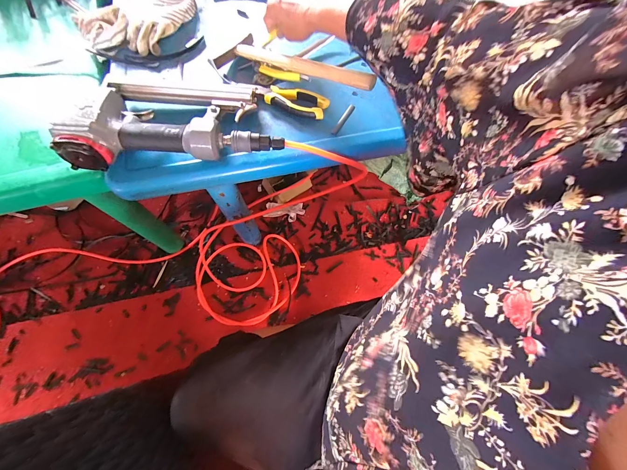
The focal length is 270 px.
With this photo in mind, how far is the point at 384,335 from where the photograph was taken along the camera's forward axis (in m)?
0.272

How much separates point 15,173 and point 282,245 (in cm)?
60.2

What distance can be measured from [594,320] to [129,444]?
44.7 cm

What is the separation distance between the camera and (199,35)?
1.671 feet

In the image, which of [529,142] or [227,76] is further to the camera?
[227,76]

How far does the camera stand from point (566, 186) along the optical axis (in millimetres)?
156

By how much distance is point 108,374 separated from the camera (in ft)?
2.392

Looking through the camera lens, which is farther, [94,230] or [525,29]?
[94,230]

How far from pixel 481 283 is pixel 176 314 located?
82.6 cm

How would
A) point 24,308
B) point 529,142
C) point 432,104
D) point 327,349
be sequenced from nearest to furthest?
point 529,142 < point 432,104 < point 327,349 < point 24,308

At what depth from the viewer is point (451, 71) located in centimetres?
22.7

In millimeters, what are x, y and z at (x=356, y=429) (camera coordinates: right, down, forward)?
(37, 167, 233)

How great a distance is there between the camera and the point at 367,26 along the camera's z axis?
30.7cm

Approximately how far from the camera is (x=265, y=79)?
1.528ft

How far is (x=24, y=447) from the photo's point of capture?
0.222 m

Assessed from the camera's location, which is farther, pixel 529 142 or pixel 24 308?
pixel 24 308

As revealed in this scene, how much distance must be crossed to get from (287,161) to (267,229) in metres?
0.529

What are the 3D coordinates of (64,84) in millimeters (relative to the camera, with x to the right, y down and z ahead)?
(-426, -257, 464)

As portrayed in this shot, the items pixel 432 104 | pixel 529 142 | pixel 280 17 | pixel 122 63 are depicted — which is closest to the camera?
pixel 529 142

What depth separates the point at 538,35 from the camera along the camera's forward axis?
182 mm

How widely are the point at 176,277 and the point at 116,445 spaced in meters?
0.583

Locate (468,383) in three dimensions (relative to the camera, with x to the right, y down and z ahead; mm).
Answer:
(96, 92, 168)

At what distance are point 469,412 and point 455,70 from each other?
25.1 centimetres
